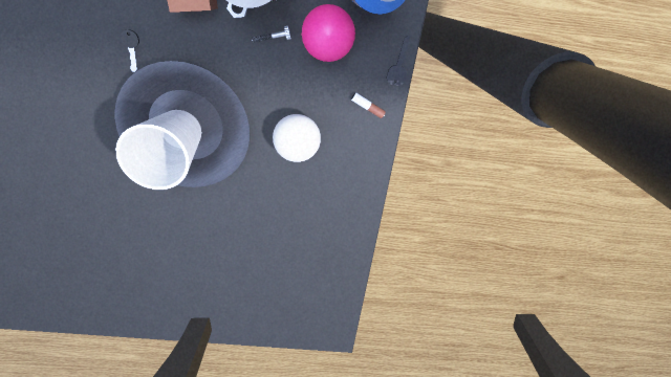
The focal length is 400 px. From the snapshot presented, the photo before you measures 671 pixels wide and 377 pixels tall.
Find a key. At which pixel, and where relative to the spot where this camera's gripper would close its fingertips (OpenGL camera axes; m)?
(131,46), offset (-0.238, 0.204, -0.313)

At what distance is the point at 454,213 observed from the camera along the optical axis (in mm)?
1484

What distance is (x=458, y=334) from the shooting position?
5.842ft

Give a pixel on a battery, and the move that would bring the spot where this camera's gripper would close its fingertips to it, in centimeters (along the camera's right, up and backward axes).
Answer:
[368, 105], offset (3.1, 14.5, -34.4)

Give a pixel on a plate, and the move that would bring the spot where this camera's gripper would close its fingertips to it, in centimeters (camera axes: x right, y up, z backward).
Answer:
(199, 102), offset (-17.2, 14.8, -34.3)

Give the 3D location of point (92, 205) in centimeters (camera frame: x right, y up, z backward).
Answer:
(-33.1, -2.4, -53.9)

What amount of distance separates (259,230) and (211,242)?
7.4 centimetres

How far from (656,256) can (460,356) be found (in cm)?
91.5

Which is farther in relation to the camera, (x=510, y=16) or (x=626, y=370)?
(x=626, y=370)

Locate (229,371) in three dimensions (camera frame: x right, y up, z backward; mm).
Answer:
(-497, -855, -1848)

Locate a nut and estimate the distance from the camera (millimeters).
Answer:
[236, 14], 426 millimeters

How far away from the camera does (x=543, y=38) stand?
120.5cm

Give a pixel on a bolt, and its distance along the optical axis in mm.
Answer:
(274, 35), 437 mm

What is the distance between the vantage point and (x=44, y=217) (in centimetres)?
54.5

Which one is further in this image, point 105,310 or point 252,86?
point 105,310

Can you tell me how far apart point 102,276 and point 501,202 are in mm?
1306

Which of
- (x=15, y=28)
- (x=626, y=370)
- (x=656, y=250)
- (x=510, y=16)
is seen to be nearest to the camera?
(x=15, y=28)

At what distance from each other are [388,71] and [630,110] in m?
0.24

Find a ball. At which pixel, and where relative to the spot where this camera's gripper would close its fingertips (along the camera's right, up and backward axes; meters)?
[328,32], offset (-0.016, 0.199, -0.262)

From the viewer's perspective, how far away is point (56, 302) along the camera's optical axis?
615 mm

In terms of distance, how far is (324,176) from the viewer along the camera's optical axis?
52.9 centimetres

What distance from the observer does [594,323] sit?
177.2 centimetres

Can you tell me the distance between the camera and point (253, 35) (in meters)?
0.45
